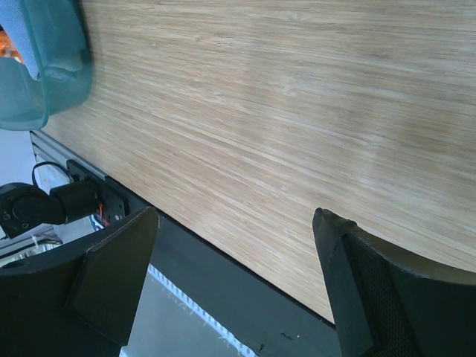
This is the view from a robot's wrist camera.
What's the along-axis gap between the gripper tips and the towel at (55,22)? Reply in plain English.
Something like 11.4 inches.
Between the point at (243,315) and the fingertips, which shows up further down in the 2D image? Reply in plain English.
In the 2D image, the point at (243,315) appears further down.
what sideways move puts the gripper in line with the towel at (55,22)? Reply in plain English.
Probably 8.8 inches to the left.
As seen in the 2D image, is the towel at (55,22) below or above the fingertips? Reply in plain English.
In the 2D image, the towel at (55,22) is above the fingertips.
